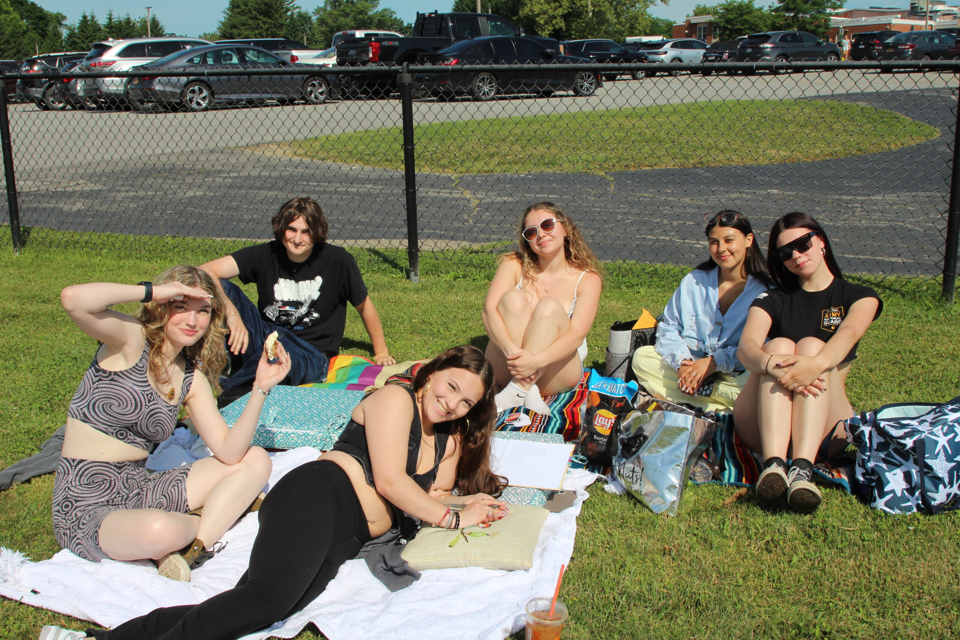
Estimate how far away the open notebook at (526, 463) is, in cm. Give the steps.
Edge pixels: (489, 458), (567, 466)
Real span ≈ 37.5 cm
Apparent span = √((567 − 489)² + (466 − 458)²) = 78 px
Focal length ≈ 720 px
Distance = focal length × real span ÷ apparent span = 720 × 37.5 ÷ 78 = 346.2 cm
